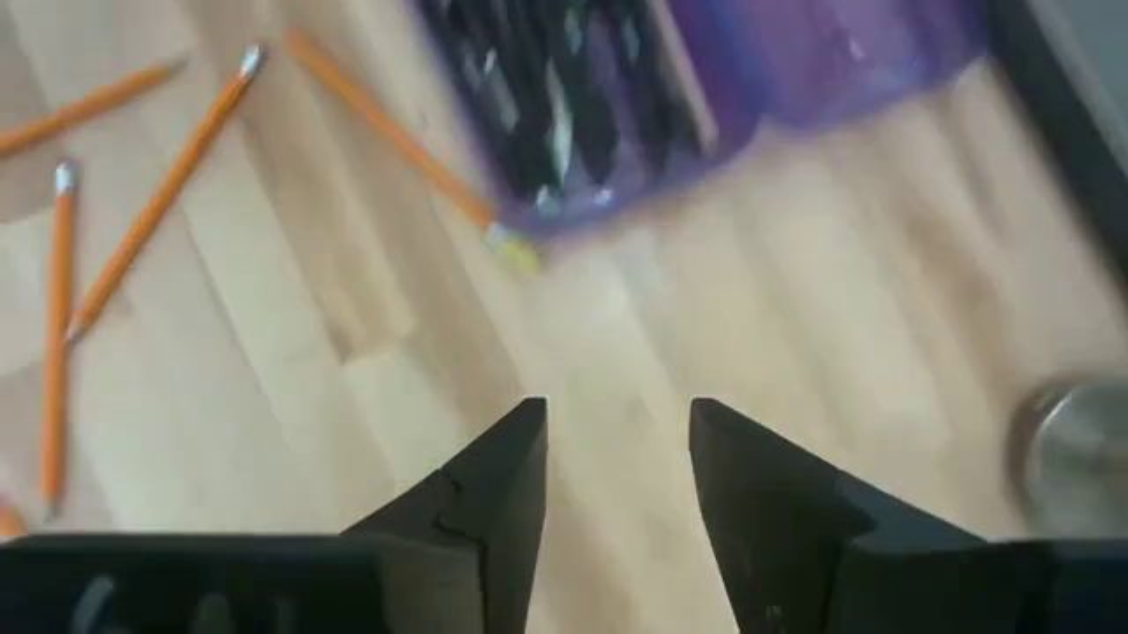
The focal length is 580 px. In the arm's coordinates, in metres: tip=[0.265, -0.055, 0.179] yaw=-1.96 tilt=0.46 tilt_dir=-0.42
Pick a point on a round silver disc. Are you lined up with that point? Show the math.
Round silver disc: pixel (1079, 441)
Going straight down, the gripper lands at: (584, 394)
Offset right in the picture: about 0.251 m
Offset up in the picture: about -0.024 m
Picture right, in the arm's axes = (cos(yaw), sin(yaw)) = (cos(-1.96), sin(-1.96)) = (-0.379, -0.925)
Picture up, in the arm's axes = (-sin(yaw), cos(yaw)) = (0.925, -0.379)
Move = offset right * picture right + offset up * picture up = 0.251 * (-0.379, -0.925) + (-0.024) * (0.925, -0.379) = (-0.117, -0.223) m
New position = tip + move = (0.265, -0.055) + (-0.117, -0.223) = (0.148, -0.278) m
Distance to move = sqrt((-0.117)^2 + (-0.223)^2) = 0.252 m
Lined up (within 0.02 m)? 0.252 >= 0.02, so no
